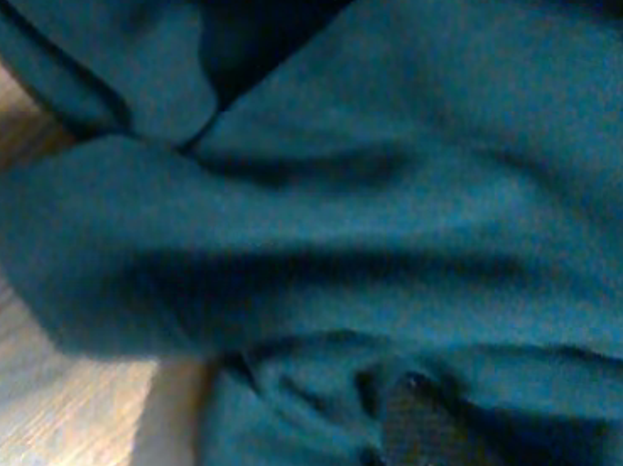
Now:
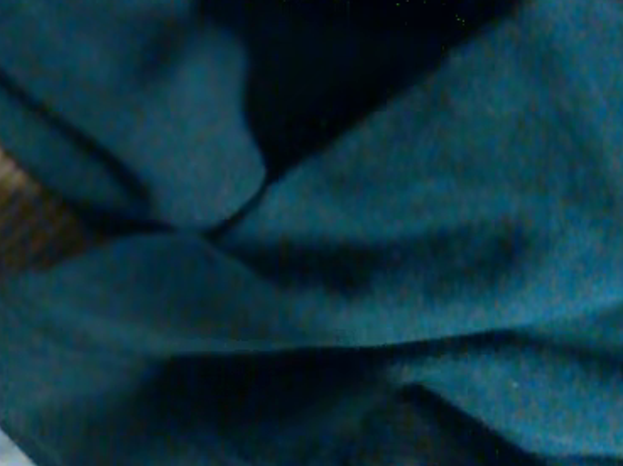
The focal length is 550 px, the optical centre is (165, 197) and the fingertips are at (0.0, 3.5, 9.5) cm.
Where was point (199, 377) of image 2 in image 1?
[159, 253]
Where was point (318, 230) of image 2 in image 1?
[255, 146]
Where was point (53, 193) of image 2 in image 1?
[60, 120]
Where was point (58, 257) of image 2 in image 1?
[64, 149]
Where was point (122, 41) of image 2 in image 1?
[115, 4]
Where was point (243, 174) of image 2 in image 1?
[200, 105]
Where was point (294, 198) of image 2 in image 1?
[237, 121]
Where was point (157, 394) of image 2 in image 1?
[126, 265]
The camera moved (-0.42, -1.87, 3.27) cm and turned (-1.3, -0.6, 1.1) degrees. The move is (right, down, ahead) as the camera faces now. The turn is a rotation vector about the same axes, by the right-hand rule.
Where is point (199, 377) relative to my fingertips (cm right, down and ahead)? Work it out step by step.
Match in image 1: (159, 253)
Lens distortion: small
With the camera's turn undone = (159, 253) rotated by (1.3, 0.6, -1.1) degrees = (166, 240)
Disparity in y = 240 - 377 = -137 px
Pixels from centre = 240 - 197 = 43 px
Depth = (focal length * move down - pixels from centre * move ahead) / disparity = (550 * (-1.87) - 43 * 3.27) / (-137) = (-1028.5 - 140.61) / (-137) = -1169.11 / (-137) = 8.5 cm
Right of the camera = (x - centre x) * depth / focal length = (199 - 165) * 8.5 / 550 = 0.5 cm
Down from the camera = (y - centre y) * depth / focal length = (377 - 197) * 8.5 / 550 = 2.8 cm
Offset = (right, down, depth) - fingertips = (0.5, 2.8, 8.5) - (0.0, 3.5, 9.5) = (0.5, -0.7, -1.0) cm
Between the fingers? maybe
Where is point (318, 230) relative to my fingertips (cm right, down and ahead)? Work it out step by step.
Match in image 1: (255, 146)
Lens distortion: small
With the camera's turn undone = (255, 146) rotated by (1.3, 0.6, -1.1) degrees = (260, 132)
Disparity in y = 132 - 230 = -98 px
Pixels from centre = 132 - 197 = -65 px
Depth = (focal length * move down - pixels from centre * move ahead) / disparity = (550 * (-1.87) - (-65) * 3.27) / (-98) = (-1028.5 - (-212.55)) / (-98) = -815.95 / (-98) = 8.3 cm
Right of the camera = (x - centre x) * depth / focal length = (318 - 165) * 8.3 / 550 = 2.3 cm
Down from the camera = (y - centre y) * depth / focal length = (230 - 197) * 8.3 / 550 = 0.5 cm
Offset = (right, down, depth) - fingertips = (2.3, 0.5, 8.3) - (0.0, 3.5, 9.5) = (2.3, -3.0, -1.2) cm
Between the fingers? no
